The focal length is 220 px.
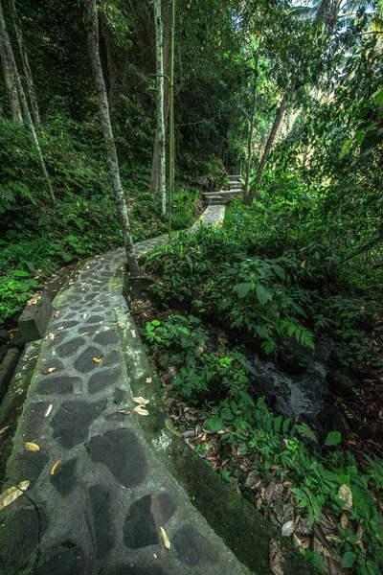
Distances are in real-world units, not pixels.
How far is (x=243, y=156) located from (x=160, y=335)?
20066 mm

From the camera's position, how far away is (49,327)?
3.35 meters

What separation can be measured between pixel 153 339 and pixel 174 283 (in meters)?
1.51

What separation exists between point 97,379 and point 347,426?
131 inches

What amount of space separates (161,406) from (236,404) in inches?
33.2

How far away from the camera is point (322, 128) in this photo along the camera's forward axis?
3475 mm

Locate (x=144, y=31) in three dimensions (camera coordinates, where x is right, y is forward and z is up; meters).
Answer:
(-2.14, 10.09, 11.58)

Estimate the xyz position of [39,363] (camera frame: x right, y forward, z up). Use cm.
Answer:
(-182, 268, -92)

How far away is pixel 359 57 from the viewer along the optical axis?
280 cm

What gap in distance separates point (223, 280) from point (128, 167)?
9.23 metres

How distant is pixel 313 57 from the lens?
9.93 ft

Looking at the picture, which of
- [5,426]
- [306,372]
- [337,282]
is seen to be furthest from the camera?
[337,282]

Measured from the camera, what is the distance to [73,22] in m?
10.2

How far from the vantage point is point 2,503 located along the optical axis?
4.92 feet

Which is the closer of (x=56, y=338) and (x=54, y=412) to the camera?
(x=54, y=412)

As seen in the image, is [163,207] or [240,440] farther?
[163,207]

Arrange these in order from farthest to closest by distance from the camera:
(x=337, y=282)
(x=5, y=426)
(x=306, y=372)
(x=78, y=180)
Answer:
(x=78, y=180)
(x=337, y=282)
(x=306, y=372)
(x=5, y=426)

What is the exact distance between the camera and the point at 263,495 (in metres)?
1.76

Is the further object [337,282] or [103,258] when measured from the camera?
[103,258]

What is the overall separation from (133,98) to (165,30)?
4.03 m

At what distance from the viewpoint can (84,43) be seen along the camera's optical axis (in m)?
10.6

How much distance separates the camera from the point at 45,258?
516 cm

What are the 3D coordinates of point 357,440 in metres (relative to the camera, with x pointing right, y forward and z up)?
(2.12, 2.84, -1.94)
